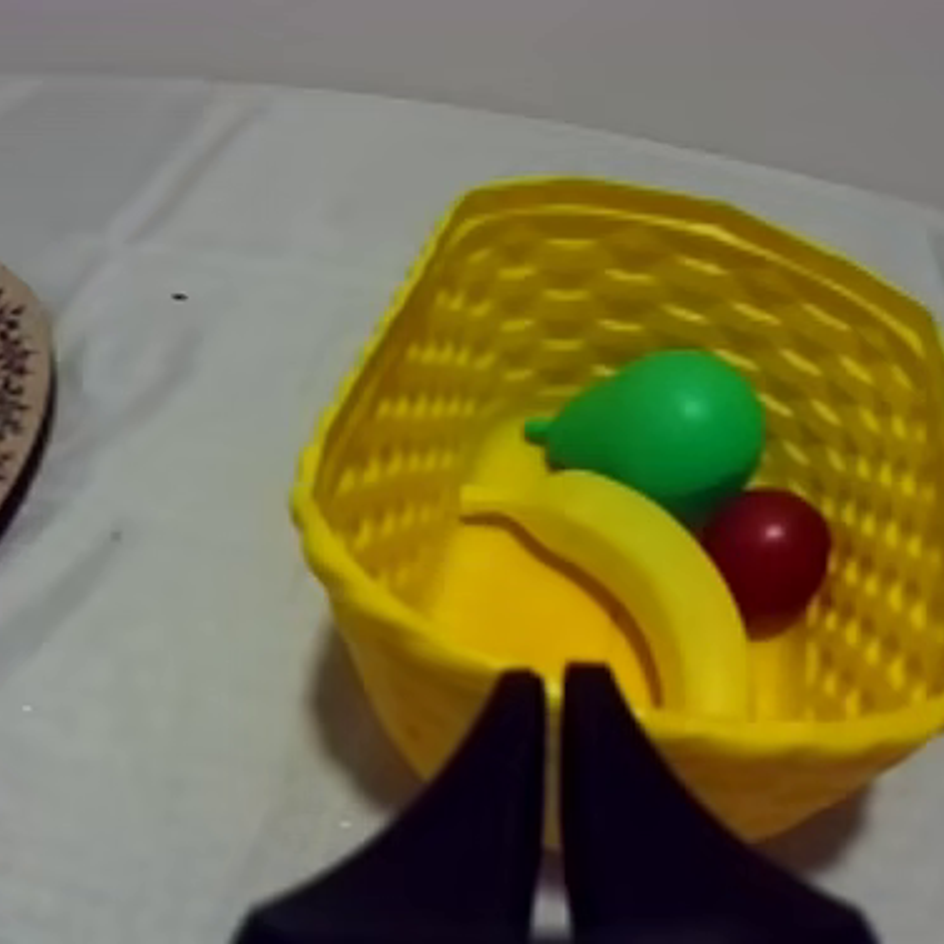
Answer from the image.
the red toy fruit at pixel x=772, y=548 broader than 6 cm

nope

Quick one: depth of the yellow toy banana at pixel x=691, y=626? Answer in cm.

30.2

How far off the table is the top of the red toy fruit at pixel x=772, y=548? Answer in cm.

4.1

